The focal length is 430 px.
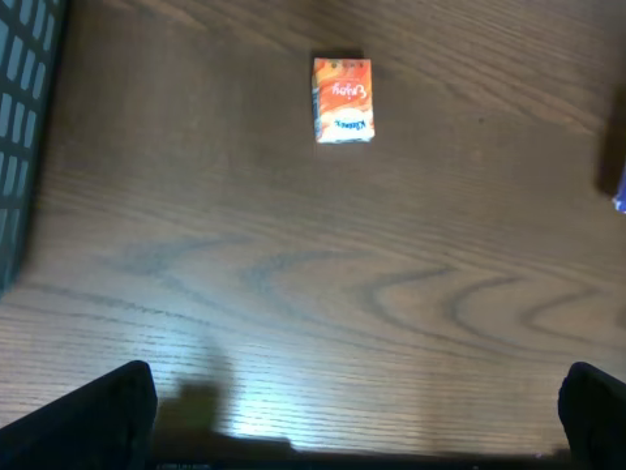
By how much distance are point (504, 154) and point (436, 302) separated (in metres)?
0.18

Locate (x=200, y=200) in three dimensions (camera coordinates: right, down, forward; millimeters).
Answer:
(-103, -32, 404)

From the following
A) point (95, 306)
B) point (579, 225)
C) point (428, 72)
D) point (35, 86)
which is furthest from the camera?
point (579, 225)

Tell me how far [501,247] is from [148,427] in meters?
0.43

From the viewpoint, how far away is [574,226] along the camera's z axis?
0.47m

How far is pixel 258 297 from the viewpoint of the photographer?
0.41m

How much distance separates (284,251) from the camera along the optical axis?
16.39 inches

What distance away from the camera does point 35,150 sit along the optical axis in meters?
0.37

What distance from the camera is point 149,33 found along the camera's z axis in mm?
395

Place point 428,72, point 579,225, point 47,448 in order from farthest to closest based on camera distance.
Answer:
point 579,225 > point 428,72 > point 47,448

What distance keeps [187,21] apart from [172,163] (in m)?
0.13

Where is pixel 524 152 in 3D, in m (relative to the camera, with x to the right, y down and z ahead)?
(0.239, -0.093, 0.455)

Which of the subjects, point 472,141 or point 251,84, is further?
point 472,141

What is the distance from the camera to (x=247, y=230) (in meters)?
0.41

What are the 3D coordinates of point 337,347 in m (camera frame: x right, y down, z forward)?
(0.025, 0.113, 0.425)

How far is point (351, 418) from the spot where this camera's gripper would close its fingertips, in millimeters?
368

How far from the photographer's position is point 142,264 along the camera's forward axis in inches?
15.64

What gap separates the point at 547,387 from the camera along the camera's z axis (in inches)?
18.24

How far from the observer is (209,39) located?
0.40 m

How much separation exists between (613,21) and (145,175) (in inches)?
21.87

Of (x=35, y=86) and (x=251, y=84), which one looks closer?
(x=35, y=86)

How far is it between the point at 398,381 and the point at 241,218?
9.10 inches

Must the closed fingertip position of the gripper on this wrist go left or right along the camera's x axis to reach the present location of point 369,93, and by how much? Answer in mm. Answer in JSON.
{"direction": "right", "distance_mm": 44}

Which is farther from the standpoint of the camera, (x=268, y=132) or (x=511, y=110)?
(x=511, y=110)

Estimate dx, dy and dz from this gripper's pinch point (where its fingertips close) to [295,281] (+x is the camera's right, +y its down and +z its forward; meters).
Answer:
(-0.025, 0.011, 0.323)

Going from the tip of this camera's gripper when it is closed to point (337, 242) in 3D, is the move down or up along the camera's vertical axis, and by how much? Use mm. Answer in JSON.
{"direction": "up", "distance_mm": 27}

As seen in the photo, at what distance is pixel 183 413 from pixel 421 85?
0.40m
